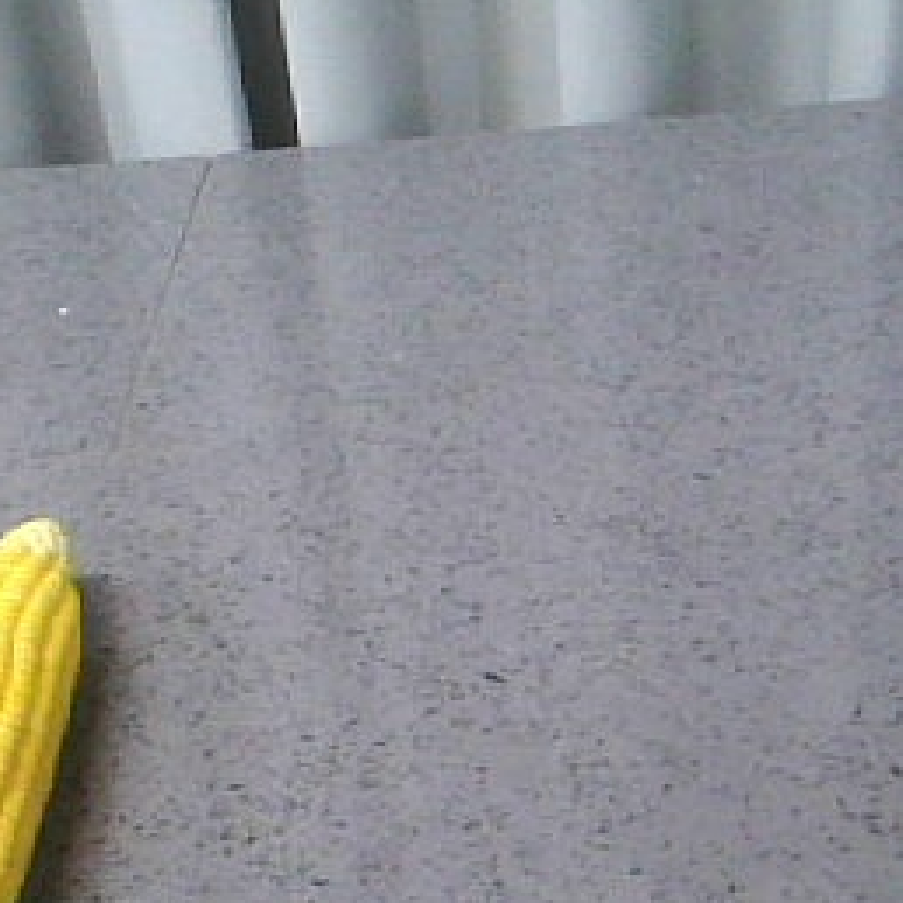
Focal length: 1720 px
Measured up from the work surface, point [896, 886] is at 0.0 cm.
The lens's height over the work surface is 28.4 cm.
